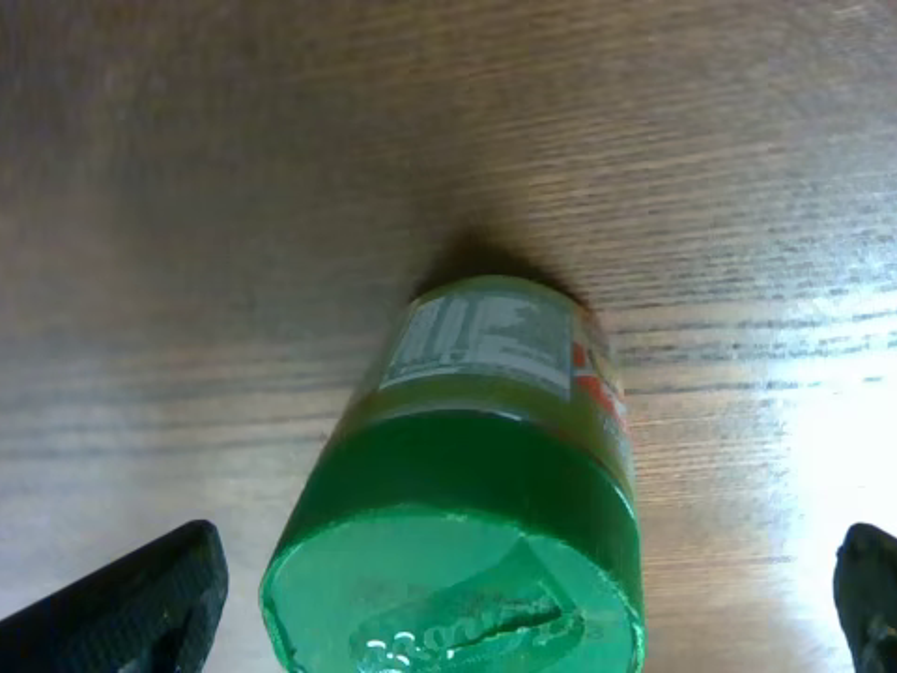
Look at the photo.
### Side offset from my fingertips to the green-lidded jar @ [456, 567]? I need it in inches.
0.4 inches left.

